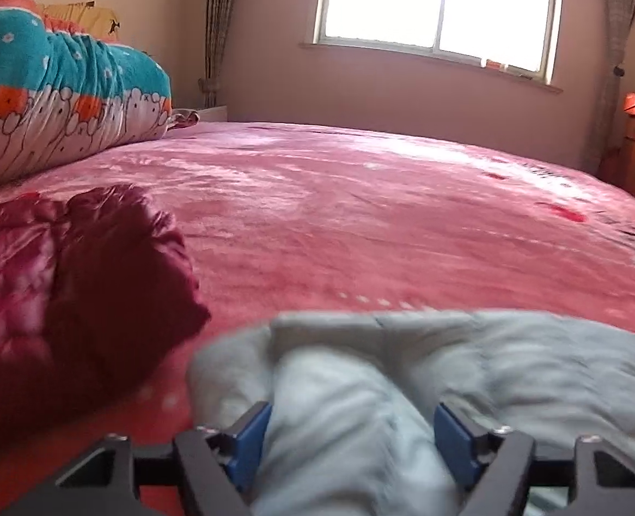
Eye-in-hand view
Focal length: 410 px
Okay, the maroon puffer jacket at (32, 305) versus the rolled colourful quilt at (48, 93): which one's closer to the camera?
the maroon puffer jacket

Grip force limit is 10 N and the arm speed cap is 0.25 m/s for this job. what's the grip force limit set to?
The grip force limit is 10 N.

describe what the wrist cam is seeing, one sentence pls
A gripper is over a pale grey-green quilted item on a pink-red bed, with a shiny maroon padded item and a colourful bundle of bedding on the left and a bright window behind.

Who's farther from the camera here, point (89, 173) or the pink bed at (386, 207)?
point (89, 173)

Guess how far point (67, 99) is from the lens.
~64.5 cm

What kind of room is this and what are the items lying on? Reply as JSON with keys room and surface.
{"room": "bedroom", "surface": "bed with a pink-red cover"}

